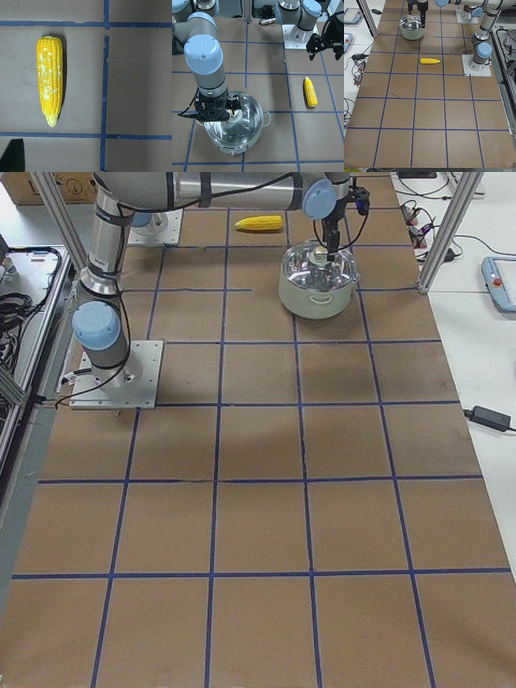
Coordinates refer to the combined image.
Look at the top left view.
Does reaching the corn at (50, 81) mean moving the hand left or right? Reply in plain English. Looks like left.
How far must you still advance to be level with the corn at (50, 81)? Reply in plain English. 313 mm from the fingertips.
